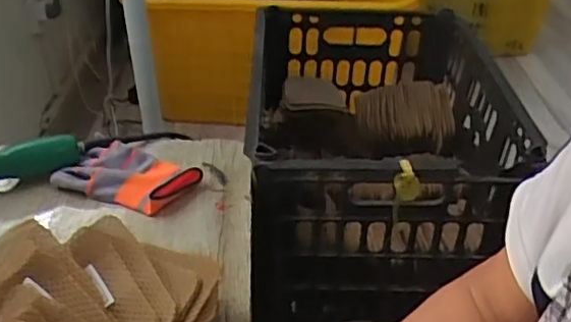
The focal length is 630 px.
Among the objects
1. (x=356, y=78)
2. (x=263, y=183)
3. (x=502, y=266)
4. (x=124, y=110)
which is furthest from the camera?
(x=124, y=110)

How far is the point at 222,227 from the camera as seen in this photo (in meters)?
0.626

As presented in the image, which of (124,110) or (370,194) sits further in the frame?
(124,110)

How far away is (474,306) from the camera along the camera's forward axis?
38.9 centimetres

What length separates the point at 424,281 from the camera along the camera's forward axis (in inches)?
30.12

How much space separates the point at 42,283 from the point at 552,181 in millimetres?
366

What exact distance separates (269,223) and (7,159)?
0.301m

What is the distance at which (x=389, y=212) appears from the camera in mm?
702

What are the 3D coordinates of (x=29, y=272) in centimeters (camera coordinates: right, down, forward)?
(-20.0, 8.7, 48.1)

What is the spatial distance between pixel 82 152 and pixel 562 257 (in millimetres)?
566

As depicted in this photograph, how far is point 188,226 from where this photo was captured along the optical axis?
63.9 cm

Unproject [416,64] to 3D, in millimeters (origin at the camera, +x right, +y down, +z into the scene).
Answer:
(217, -159, 1058)

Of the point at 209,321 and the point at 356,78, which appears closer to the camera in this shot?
the point at 209,321

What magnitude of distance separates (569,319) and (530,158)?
0.421 metres

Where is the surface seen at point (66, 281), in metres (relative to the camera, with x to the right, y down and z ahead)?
(-0.168, 0.092, 0.474)

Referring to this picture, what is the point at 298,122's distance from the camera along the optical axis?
3.152 feet

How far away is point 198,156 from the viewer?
2.463 ft

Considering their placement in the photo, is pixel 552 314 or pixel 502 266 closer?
pixel 552 314

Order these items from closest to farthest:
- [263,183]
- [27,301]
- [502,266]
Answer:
1. [502,266]
2. [27,301]
3. [263,183]

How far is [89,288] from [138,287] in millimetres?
38

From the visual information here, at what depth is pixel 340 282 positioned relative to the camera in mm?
758

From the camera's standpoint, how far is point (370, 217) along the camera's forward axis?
713mm
